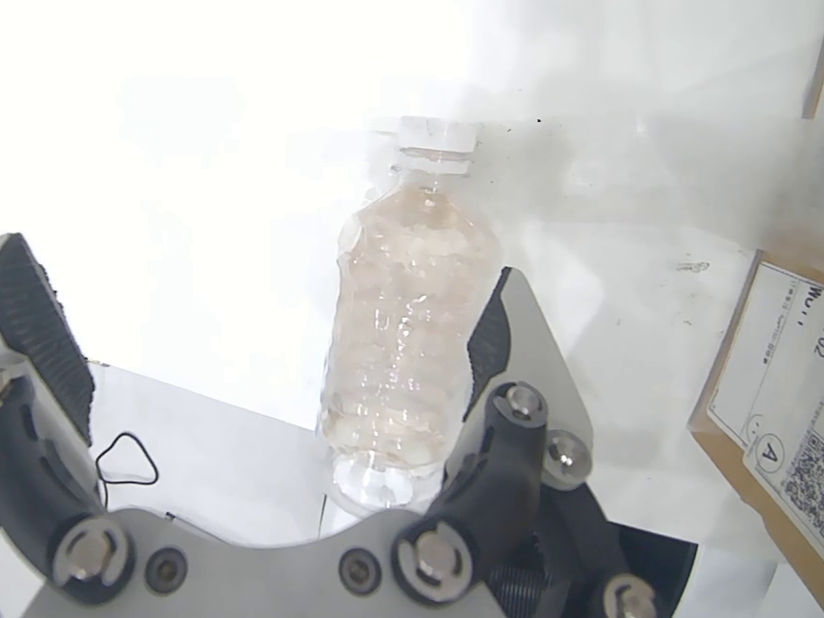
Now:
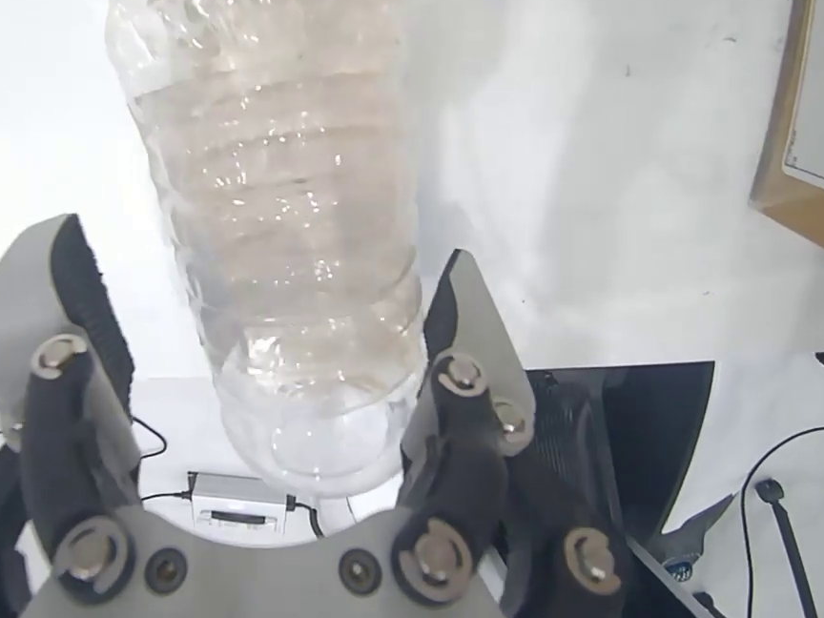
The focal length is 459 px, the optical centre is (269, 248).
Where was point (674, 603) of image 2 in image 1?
out of view
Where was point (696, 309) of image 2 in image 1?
[641, 487]
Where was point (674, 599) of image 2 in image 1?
out of view
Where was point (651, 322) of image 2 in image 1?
[608, 486]
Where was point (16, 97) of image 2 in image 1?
[255, 220]
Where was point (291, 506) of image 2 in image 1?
hidden
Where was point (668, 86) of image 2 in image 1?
[643, 338]
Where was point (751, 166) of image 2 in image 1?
[691, 402]
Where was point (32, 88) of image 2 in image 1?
[267, 218]
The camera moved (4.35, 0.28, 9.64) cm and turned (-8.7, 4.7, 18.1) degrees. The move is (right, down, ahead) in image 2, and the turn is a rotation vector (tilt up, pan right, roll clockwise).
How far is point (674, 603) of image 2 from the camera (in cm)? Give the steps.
Same point in image 1: out of view, so can't triangulate
Depth by eye ≈ 50.1 cm
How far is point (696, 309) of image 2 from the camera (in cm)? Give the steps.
Same point in image 1: (641, 487)
Lens distortion: too large to triangulate
Depth by eye ≈ 16.1 cm
